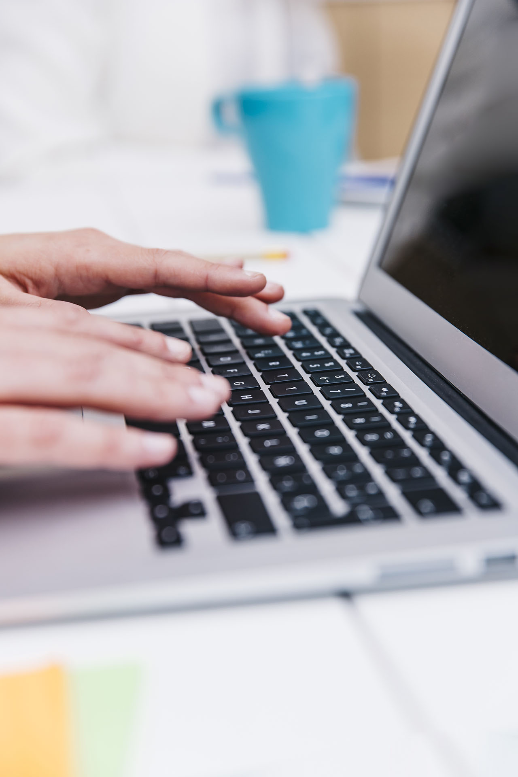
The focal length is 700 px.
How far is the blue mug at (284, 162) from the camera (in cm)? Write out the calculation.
Edges: (287, 83), (287, 232)
True size ≈ 17.3 cm
Size in pixels = 232 - 83 = 149 px
Depth = focal length · true size / size in pixels = 700 · 17.3 / 149 = 81.3 cm
